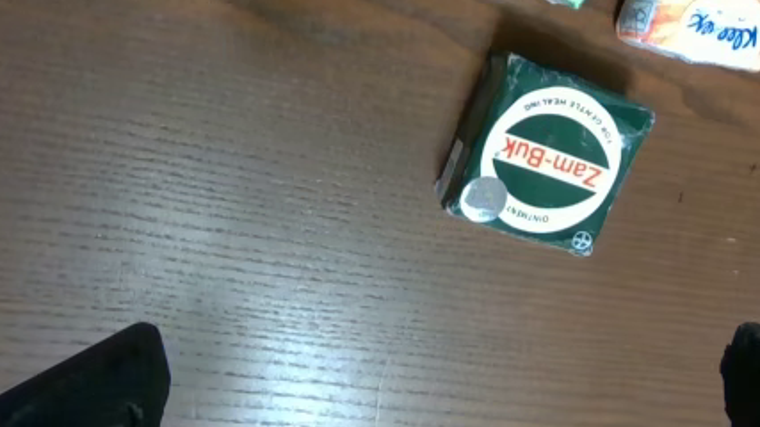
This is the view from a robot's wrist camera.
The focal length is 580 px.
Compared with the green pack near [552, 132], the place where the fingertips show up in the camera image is lower.
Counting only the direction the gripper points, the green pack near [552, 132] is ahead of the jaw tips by 5 inches.
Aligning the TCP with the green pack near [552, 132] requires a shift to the right.
